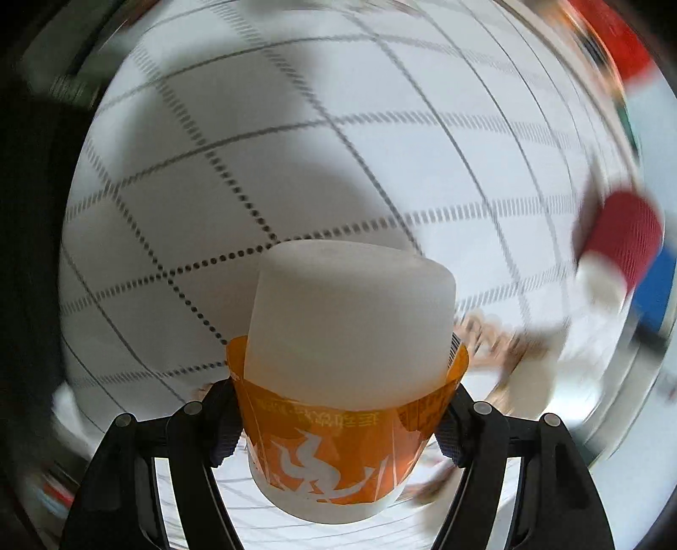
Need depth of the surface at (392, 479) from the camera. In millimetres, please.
74 millimetres
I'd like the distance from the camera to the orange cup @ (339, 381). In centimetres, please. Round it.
7 centimetres
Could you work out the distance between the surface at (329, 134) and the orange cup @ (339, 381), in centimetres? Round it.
10 centimetres
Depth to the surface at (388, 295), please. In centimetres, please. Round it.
7 centimetres
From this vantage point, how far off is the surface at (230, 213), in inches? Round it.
4 inches
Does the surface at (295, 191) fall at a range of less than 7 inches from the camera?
yes
